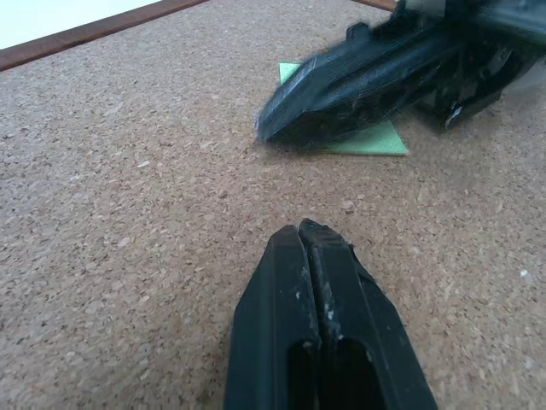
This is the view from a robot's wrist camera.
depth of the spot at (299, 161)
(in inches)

5.3 in

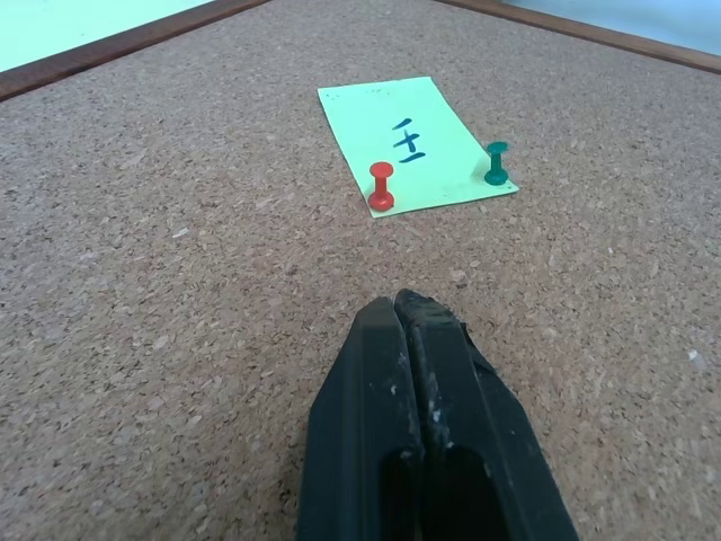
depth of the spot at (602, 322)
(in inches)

4.5 in

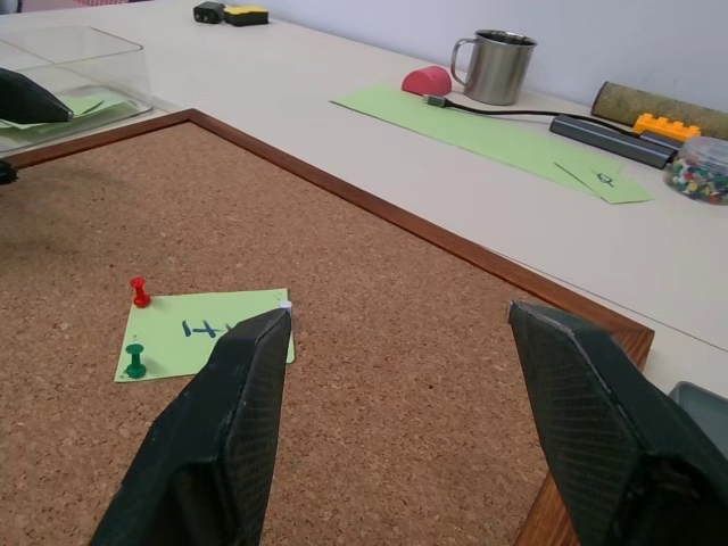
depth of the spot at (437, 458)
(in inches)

6.7 in

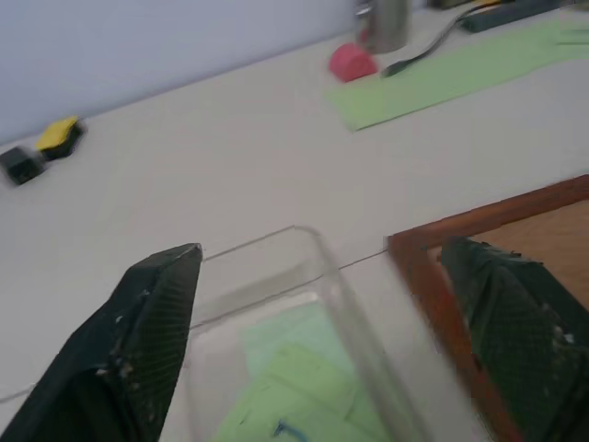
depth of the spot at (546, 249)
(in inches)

8.3 in

